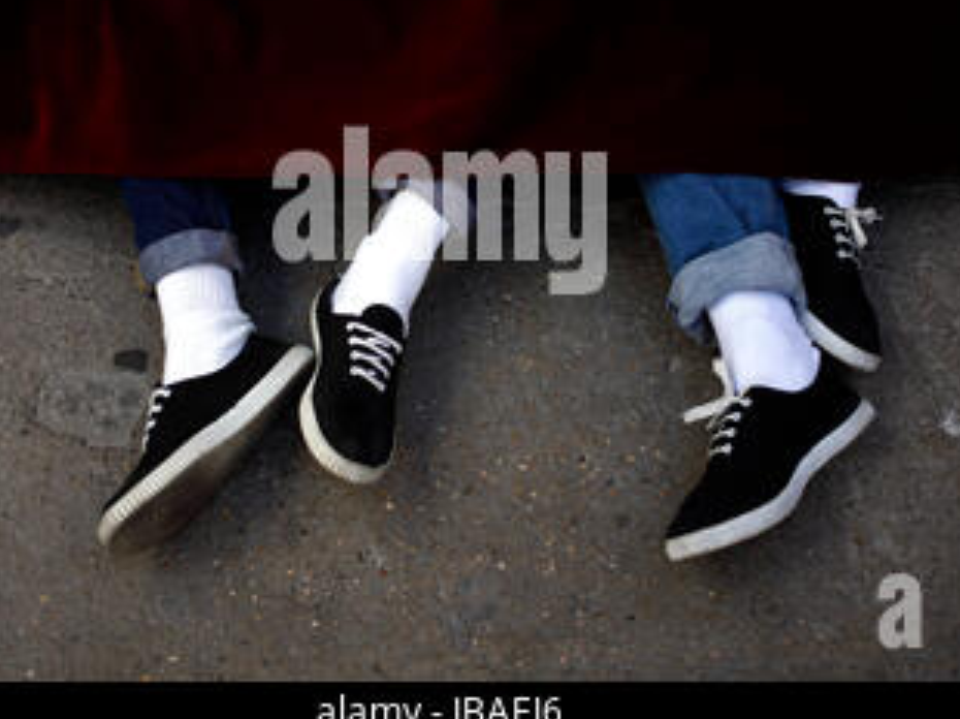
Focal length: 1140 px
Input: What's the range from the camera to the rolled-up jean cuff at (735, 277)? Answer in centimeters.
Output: 109.6
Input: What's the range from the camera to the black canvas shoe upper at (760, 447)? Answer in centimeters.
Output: 105.7
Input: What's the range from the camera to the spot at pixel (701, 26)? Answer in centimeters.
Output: 113.9
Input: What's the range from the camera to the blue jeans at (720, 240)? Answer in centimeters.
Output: 112.1
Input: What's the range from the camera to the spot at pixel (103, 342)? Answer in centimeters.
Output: 122.6
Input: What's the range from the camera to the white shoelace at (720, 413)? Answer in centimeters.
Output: 110.2
